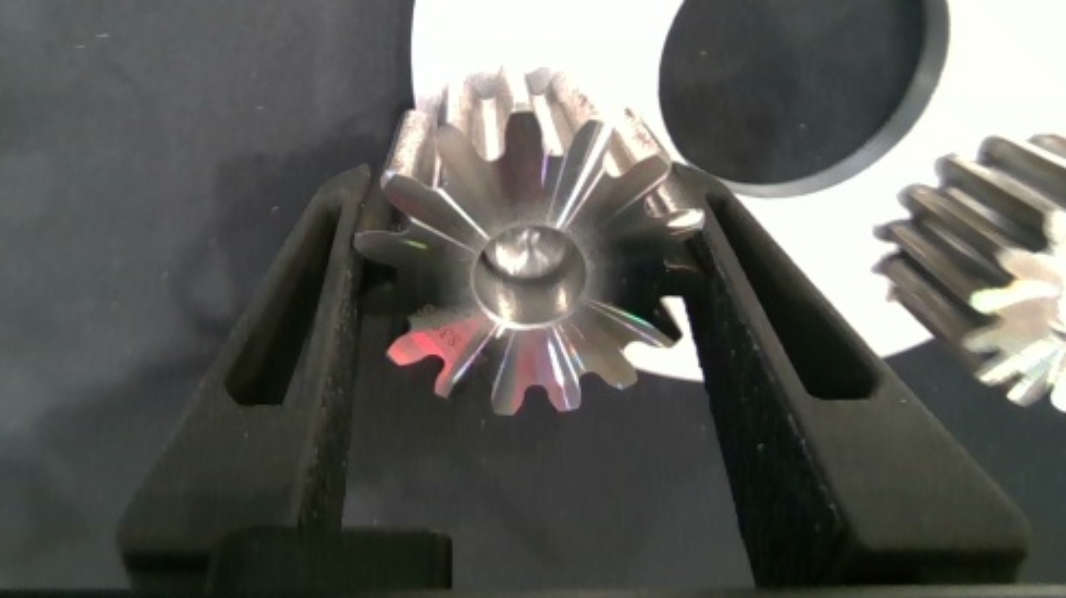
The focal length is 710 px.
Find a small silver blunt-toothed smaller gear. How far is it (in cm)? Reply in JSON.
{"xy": [1010, 270], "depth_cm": 11.5}
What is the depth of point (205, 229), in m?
0.15
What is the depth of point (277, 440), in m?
0.07
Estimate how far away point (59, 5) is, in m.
0.13
